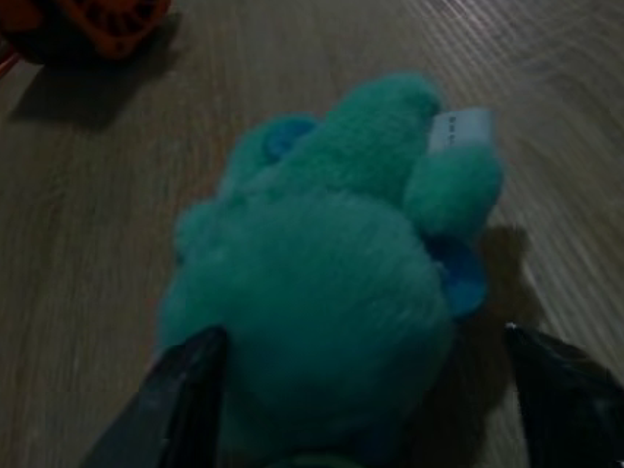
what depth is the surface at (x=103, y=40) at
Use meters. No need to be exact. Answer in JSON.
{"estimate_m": 0.32}

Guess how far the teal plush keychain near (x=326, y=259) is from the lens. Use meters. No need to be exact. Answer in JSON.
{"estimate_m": 0.11}

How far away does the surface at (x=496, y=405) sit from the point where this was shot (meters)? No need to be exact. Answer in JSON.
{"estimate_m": 0.13}

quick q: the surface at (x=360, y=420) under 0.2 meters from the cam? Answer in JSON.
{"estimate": true}

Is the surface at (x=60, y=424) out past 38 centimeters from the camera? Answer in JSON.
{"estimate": false}

